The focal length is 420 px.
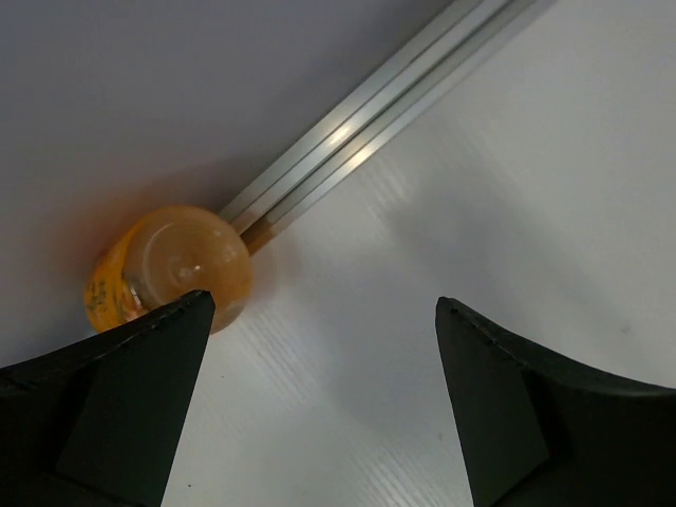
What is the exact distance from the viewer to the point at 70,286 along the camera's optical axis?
23.5 cm

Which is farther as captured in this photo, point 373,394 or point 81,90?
point 373,394

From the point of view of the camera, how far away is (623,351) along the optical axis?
0.698ft

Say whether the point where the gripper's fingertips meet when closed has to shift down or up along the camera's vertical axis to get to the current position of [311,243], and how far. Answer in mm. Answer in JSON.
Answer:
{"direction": "up", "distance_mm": 25}

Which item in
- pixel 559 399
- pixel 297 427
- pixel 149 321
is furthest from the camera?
pixel 297 427

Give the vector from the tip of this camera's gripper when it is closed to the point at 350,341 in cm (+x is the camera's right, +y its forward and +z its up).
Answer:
(1.3, 9.0, -3.2)

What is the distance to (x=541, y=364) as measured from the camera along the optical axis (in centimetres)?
8.4

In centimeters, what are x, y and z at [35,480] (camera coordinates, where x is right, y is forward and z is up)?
(-5.1, 6.9, -3.7)

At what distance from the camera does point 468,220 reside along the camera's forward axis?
0.727 feet

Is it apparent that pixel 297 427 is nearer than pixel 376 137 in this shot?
No

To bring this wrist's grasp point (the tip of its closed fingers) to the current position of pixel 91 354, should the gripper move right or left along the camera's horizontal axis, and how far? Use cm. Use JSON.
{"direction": "left", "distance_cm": 4.6}

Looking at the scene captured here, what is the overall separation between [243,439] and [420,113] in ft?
0.72

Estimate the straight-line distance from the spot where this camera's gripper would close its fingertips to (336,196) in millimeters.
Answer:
99

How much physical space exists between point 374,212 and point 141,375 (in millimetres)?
157

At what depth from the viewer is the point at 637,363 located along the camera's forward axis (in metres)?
0.21

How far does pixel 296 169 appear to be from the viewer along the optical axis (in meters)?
0.24

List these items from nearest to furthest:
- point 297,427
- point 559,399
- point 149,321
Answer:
1. point 559,399
2. point 149,321
3. point 297,427

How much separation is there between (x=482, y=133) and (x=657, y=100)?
83mm

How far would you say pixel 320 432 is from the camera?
248mm

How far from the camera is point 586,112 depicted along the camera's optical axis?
20.6cm

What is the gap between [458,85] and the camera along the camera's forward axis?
21.6 centimetres

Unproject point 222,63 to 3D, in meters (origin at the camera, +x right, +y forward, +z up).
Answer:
(-0.046, 0.163, 0.077)

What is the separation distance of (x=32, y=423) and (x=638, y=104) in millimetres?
260

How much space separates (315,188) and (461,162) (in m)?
0.08

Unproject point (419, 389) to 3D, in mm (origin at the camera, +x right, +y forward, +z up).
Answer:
(46, 234, -74)

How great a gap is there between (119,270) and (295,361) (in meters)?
0.11

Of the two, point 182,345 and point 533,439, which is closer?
point 533,439
